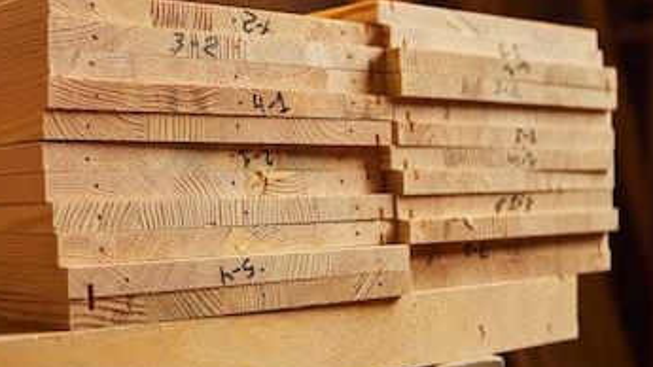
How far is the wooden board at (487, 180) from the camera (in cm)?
175.3
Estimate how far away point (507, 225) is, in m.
1.77
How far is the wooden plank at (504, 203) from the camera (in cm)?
179.3
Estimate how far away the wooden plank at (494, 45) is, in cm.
178.1
